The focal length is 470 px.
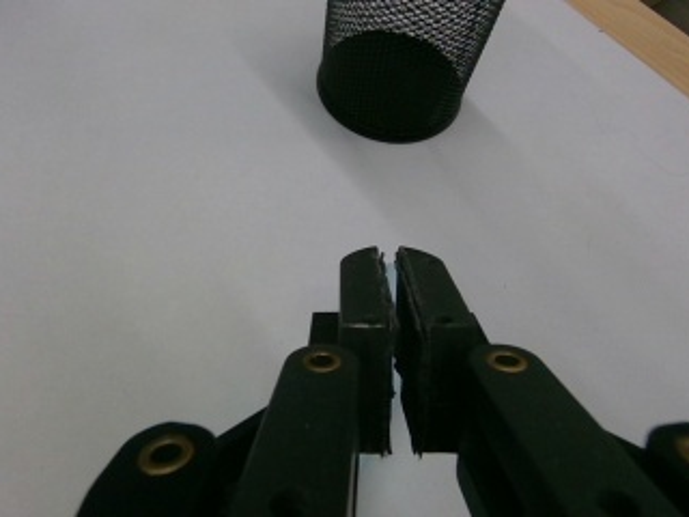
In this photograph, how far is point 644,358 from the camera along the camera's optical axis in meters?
0.21

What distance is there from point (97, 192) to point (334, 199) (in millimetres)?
110

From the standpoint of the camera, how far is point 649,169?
0.26m

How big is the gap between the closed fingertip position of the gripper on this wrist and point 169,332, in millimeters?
114

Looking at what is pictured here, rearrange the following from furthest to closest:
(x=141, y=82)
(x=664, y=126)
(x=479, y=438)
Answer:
(x=664, y=126)
(x=141, y=82)
(x=479, y=438)

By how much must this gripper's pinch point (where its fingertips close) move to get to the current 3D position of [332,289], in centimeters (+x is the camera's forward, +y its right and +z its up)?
(9.4, -1.5, -0.5)

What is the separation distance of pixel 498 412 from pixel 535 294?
0.17m

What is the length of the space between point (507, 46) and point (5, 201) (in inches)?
11.43

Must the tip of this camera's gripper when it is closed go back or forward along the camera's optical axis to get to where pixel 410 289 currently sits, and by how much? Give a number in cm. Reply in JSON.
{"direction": "back", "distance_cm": 2.2}

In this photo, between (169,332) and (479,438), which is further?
(169,332)

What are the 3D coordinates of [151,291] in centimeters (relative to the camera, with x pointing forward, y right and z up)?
(19.7, -8.1, -1.4)

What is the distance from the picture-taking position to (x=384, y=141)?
9.71 inches

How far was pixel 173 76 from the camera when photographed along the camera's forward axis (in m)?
0.25

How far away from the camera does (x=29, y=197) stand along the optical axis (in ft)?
0.69

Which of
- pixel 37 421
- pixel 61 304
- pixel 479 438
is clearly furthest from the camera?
pixel 61 304

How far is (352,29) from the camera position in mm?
205

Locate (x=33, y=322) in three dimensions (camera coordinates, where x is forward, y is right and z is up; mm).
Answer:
(185, -124, -25)

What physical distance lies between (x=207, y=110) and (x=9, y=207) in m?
0.10

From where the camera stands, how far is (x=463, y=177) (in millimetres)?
242

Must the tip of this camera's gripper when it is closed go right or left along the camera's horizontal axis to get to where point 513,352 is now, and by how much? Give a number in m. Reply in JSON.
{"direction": "right", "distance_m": 0.018}

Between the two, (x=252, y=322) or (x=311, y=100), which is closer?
(x=252, y=322)

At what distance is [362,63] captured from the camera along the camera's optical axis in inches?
8.48

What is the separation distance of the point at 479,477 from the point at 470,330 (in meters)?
0.02

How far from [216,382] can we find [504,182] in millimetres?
172

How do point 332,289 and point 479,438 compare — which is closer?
point 479,438

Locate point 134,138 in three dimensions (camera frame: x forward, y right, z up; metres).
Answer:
(0.231, -0.104, 0.059)

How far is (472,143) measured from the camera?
254 millimetres
